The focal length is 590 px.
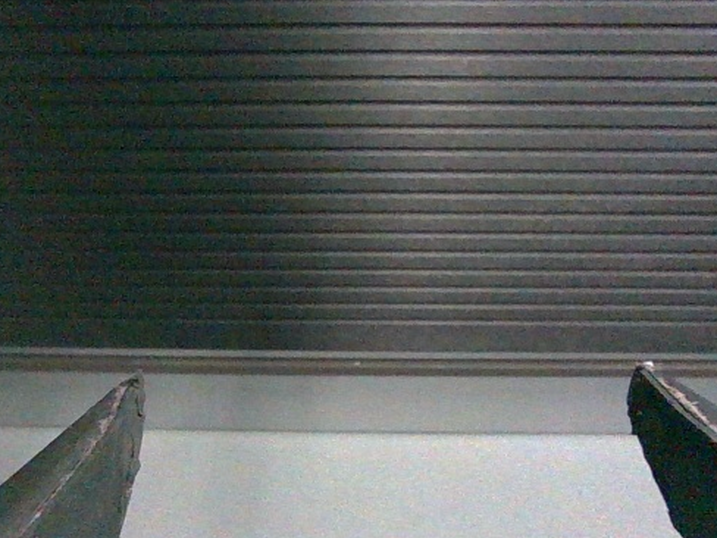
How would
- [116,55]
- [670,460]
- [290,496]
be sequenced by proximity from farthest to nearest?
[290,496], [116,55], [670,460]

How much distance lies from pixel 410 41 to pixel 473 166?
13.3cm

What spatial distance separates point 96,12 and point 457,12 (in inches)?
12.39

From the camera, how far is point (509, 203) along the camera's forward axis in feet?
1.956

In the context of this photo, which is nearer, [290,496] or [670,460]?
[670,460]

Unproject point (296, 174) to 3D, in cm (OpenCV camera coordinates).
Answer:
(-6.1, -9.3, 57.1)

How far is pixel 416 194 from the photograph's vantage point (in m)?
0.589

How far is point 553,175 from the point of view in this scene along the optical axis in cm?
58.5

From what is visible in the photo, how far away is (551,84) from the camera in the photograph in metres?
0.545

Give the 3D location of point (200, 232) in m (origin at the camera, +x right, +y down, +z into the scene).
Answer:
(-0.162, -0.037, 0.596)

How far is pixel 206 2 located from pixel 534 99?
1.007 ft

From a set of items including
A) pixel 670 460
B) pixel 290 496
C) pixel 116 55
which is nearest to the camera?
pixel 670 460

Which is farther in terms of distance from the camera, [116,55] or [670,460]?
[116,55]

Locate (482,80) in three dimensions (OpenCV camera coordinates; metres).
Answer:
(0.113, -0.173, 0.542)

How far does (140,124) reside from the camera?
21.30 inches

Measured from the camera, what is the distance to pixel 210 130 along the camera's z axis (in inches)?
21.56

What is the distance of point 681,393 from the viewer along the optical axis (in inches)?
3.60

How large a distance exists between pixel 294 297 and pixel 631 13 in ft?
1.358

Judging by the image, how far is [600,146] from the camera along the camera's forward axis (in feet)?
1.878

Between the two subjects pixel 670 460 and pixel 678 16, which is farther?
pixel 678 16

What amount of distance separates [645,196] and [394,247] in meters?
0.252

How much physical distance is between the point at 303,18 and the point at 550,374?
18.86 inches

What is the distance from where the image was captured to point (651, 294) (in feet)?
2.144
